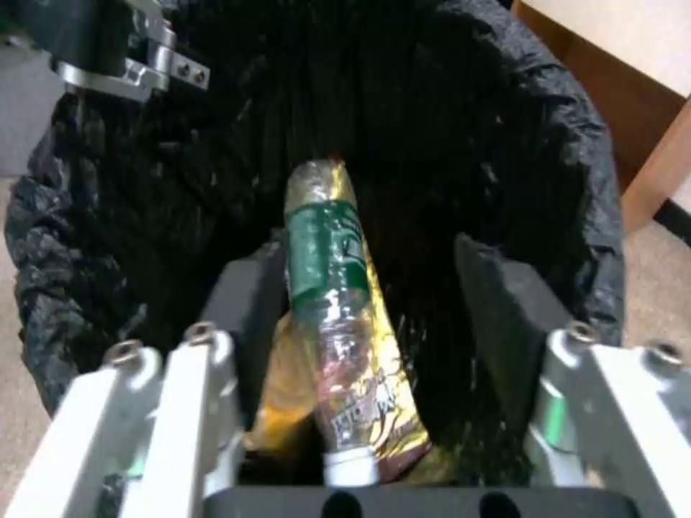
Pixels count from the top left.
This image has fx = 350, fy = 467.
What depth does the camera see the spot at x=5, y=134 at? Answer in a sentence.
Along the camera's viewing axis, the spot at x=5, y=134 is 55.9 centimetres out.
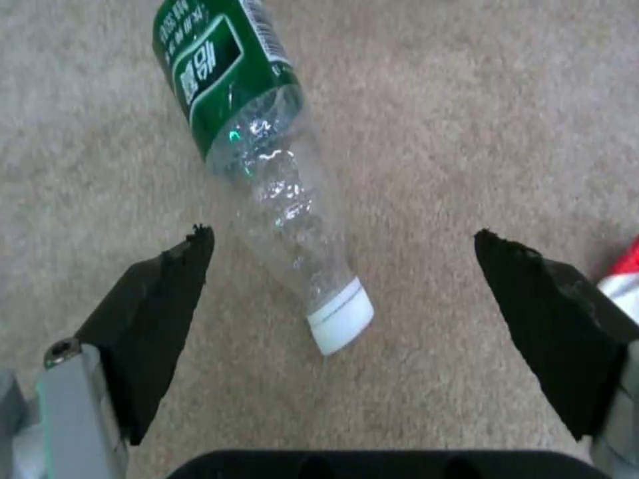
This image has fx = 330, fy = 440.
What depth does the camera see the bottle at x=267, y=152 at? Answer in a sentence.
Along the camera's viewing axis, the bottle at x=267, y=152 is 15.1 centimetres out.
